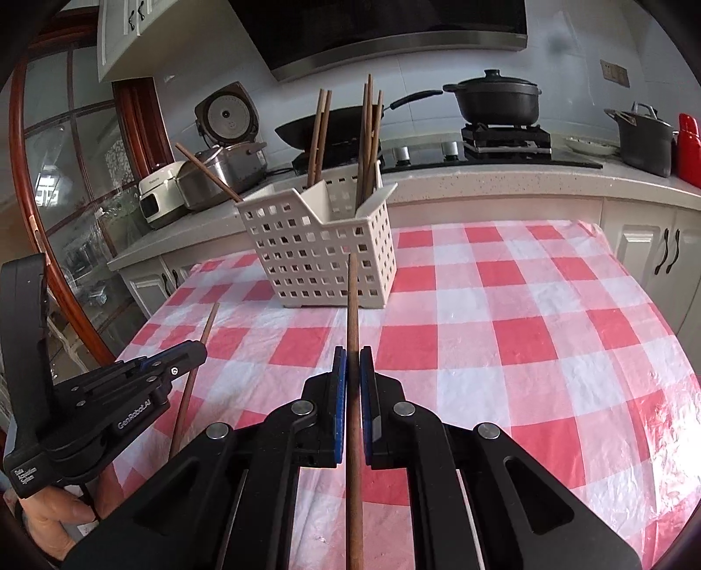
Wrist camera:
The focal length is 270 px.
In this picture, how far from the camera is the point at (472, 166)? No need to be exact.
About 41 cm
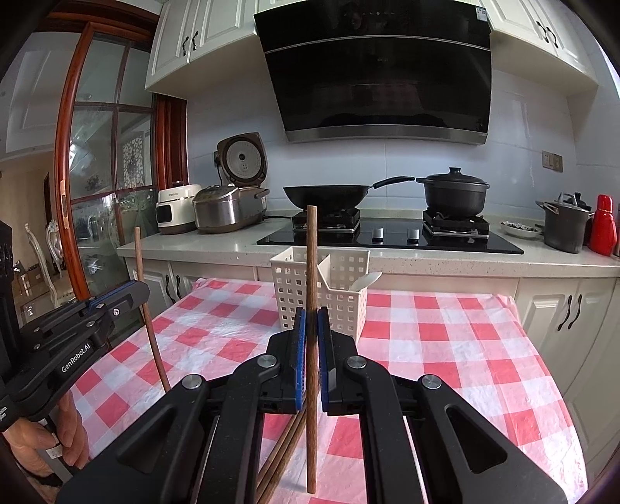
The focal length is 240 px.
In this picture, how far from the camera is the point at (237, 293)? No need to be exact.
About 60 cm
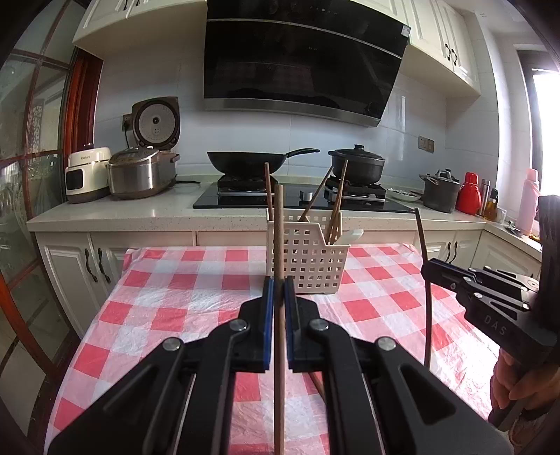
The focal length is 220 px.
In this picture, how far from the camera is the point at (306, 99)? No need to be exact.
About 87 cm
